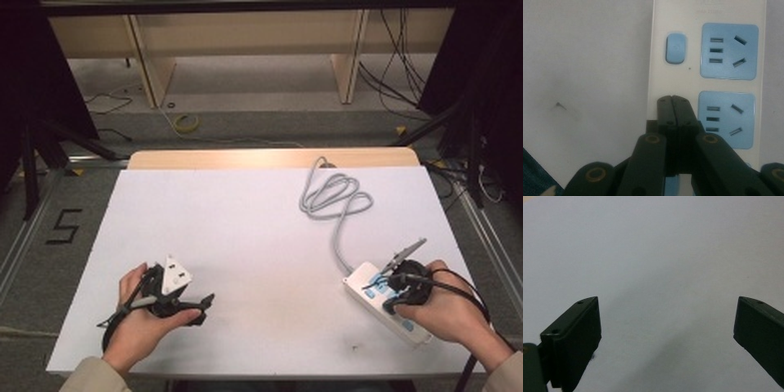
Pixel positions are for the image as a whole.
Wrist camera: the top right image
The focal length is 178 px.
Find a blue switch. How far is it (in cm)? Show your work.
Position in the image: (676, 48)
Edges: (675, 33), (675, 64)
Apparent size = 64 - 33 = 31 px
True size: about 1.9 cm
Distance from the camera = focal length * true size / apparent size = 178 * 1.9 / 31 = 10.9 cm
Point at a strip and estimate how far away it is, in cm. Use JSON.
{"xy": [662, 73], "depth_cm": 11.0}
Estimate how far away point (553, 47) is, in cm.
14.2
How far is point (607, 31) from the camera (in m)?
0.140
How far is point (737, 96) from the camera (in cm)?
10.7
